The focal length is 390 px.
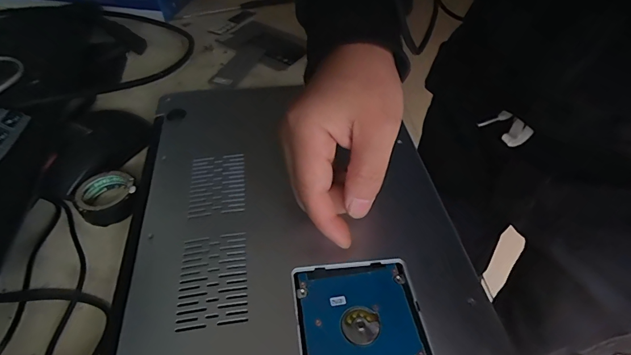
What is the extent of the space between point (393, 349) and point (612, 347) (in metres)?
0.389

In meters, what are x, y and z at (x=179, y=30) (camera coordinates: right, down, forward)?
(-0.171, -0.184, 0.487)

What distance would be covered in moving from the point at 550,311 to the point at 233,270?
40.3cm

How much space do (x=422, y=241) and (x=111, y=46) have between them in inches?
15.79

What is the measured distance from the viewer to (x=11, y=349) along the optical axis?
0.744 ft

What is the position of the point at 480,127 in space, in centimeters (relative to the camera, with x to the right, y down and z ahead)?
(18.4, -5.6, 43.4)

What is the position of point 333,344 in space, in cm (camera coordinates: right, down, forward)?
(1.0, 9.4, 21.9)

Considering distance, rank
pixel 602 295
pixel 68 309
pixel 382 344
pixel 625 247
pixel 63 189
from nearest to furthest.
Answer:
1. pixel 382 344
2. pixel 68 309
3. pixel 63 189
4. pixel 625 247
5. pixel 602 295

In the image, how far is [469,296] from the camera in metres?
0.239

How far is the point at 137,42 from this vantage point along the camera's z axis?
1.509 ft

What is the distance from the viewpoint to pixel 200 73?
0.435 metres

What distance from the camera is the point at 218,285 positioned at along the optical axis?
9.26 inches

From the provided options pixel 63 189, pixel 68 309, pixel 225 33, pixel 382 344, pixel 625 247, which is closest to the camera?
pixel 382 344

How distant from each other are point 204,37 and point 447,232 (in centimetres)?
38.1

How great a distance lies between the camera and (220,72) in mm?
436

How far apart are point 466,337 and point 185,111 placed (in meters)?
0.291

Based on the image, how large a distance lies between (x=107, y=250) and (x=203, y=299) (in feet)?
0.334

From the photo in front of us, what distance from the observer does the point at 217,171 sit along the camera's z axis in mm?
305

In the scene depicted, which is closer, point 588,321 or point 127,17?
point 588,321

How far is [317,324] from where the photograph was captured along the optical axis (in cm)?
22.8

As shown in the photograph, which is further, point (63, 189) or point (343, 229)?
point (63, 189)

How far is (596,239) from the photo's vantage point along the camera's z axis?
37.9 cm

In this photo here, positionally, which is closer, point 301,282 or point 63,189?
point 301,282
